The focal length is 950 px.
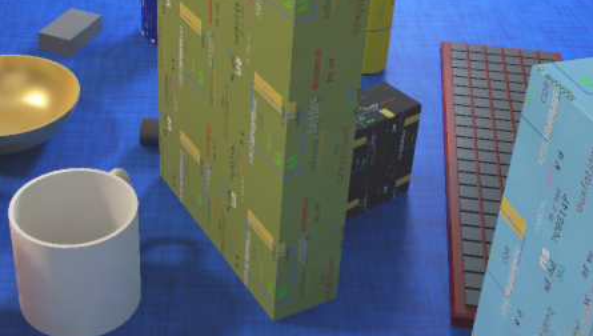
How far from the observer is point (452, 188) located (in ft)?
2.768

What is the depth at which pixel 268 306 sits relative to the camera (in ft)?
2.351

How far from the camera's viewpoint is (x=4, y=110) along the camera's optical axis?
91.6 cm

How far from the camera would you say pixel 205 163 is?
0.752 metres

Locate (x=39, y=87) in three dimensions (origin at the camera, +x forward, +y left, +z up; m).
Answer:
(0.926, 0.253, 0.079)

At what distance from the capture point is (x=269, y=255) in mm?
691

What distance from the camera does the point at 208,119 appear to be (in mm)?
724

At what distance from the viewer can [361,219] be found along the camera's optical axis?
0.823 meters

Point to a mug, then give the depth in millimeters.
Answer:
[76,274], 653 millimeters

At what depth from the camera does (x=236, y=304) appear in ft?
2.392

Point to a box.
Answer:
(259, 72)
